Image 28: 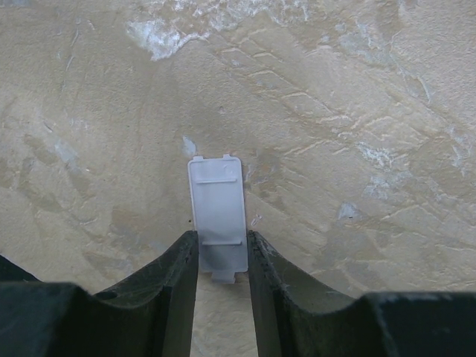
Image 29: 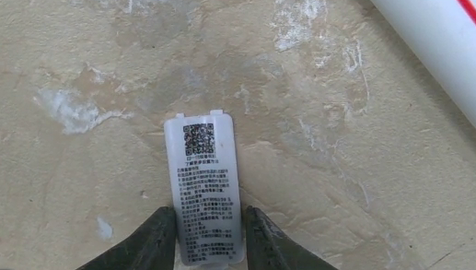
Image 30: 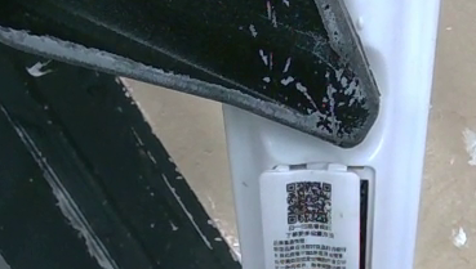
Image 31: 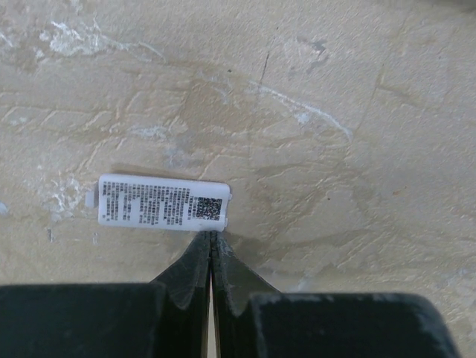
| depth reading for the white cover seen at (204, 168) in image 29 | 0.141 m |
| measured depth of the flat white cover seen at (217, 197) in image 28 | 0.147 m |
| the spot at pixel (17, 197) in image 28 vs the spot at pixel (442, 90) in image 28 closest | The spot at pixel (442, 90) in image 28 |
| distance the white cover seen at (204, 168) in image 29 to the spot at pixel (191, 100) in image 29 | 0.025 m |
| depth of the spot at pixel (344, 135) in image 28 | 0.137 m |
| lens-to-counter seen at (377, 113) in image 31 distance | 0.138 m |
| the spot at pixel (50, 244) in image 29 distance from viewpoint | 0.152 m |
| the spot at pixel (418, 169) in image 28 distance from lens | 0.138 m |
